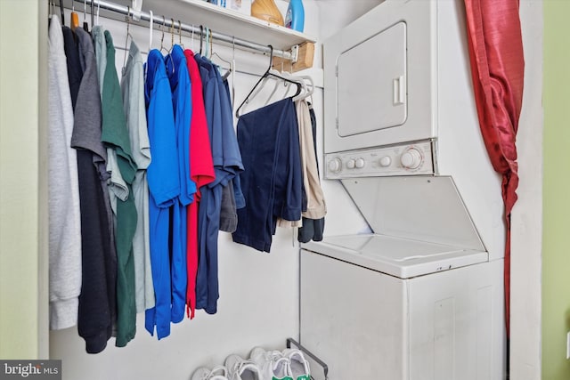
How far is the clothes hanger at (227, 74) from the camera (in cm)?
159.6
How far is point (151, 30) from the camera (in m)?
1.156
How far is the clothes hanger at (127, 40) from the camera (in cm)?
113.7
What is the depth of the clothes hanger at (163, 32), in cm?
120.7
